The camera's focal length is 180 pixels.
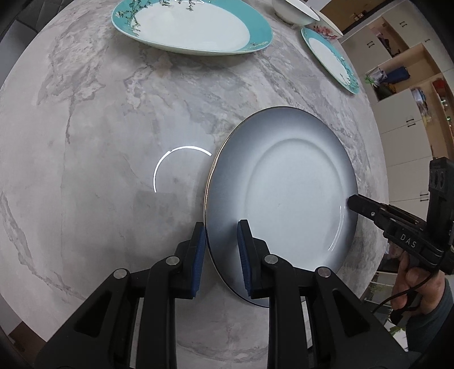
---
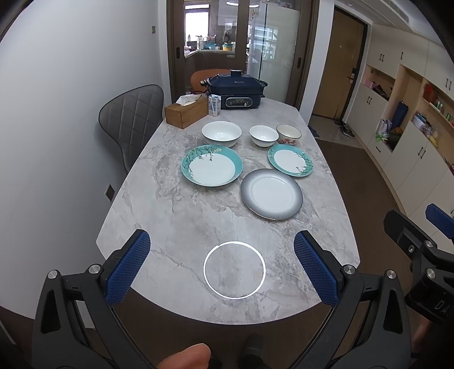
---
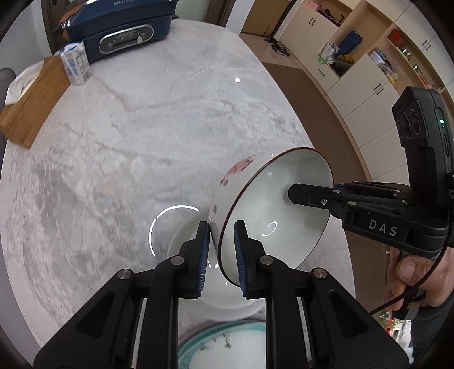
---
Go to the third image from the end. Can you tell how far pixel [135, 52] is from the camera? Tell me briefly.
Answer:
From the lens, pixel [135, 52] is about 128 mm away.
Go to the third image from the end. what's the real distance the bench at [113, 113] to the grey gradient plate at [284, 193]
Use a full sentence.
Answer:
The 3D distance between the bench at [113, 113] and the grey gradient plate at [284, 193] comes to 157 mm.
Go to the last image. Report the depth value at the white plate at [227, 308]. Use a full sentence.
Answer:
The estimated depth of the white plate at [227, 308] from the camera is 226 mm.
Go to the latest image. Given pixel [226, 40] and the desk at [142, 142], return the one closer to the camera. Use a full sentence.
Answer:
Of the two, pixel [226, 40] and the desk at [142, 142], the one nearest the camera is the desk at [142, 142].
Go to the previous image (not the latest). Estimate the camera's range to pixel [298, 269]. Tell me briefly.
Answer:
Looking through the camera, pixel [298, 269] is about 395 mm away.
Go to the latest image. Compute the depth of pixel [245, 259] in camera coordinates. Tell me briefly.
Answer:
Pixel [245, 259] has a depth from the camera of 80 mm.
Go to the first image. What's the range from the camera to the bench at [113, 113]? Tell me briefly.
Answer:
The bench at [113, 113] is at a depth of 116 mm.
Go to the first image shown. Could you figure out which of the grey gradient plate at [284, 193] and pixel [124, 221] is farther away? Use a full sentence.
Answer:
When the grey gradient plate at [284, 193] and pixel [124, 221] are compared by camera distance, the farther is the grey gradient plate at [284, 193].
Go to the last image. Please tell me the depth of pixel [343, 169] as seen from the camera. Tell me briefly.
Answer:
The camera is separated from pixel [343, 169] by 1627 mm.
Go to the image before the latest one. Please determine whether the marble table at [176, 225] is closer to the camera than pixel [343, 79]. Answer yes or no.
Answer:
yes
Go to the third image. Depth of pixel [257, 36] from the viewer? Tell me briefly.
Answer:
The distance from the camera to pixel [257, 36] is 2234 mm.
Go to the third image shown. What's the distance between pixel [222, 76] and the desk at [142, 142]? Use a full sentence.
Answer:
The vector from pixel [222, 76] to the desk at [142, 142] has a length of 289 mm.
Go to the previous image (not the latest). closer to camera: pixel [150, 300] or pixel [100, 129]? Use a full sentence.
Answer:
Looking at pixel [150, 300] and pixel [100, 129], what sits nearer the lens is pixel [150, 300].
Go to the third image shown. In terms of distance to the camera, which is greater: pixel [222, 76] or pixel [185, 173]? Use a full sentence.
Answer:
Measured from the camera, the farther of pixel [222, 76] and pixel [185, 173] is pixel [222, 76].
